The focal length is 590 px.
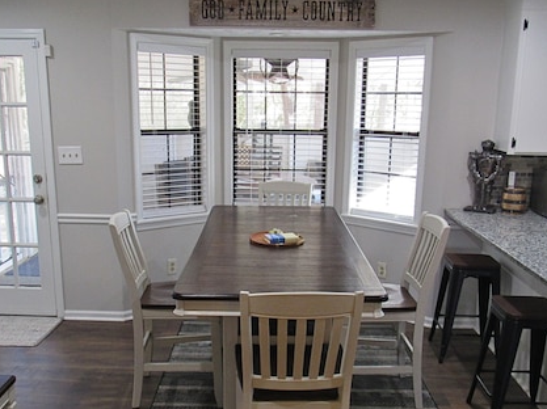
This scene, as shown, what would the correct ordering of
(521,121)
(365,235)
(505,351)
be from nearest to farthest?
(505,351) < (521,121) < (365,235)

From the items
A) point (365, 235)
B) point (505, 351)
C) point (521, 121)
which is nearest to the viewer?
point (505, 351)

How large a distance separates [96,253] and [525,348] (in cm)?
296

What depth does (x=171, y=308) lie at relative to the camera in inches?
119

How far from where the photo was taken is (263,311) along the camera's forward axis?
200 cm

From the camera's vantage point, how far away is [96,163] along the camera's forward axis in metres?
4.20

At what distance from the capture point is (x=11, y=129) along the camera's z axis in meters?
4.14

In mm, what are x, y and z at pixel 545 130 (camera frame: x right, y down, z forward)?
(1759, -476, 3869)

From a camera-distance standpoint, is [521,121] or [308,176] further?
[308,176]

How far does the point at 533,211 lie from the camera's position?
4072 millimetres

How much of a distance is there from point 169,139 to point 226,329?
86.6 inches

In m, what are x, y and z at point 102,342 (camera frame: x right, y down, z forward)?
(-1.17, 0.95, 3.96)

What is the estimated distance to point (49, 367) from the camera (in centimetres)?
356

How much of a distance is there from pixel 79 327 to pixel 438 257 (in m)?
2.66

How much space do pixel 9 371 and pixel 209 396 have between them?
128cm

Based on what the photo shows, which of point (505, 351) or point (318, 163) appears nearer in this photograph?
point (505, 351)

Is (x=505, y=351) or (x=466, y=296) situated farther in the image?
(x=466, y=296)

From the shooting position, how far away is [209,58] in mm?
4532

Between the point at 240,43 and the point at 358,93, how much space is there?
0.97 meters

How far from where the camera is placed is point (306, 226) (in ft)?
12.0

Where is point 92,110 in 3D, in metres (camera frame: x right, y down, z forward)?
(-1.26, -0.65, 4.15)

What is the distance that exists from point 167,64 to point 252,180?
1.10 meters

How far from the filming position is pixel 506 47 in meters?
4.00
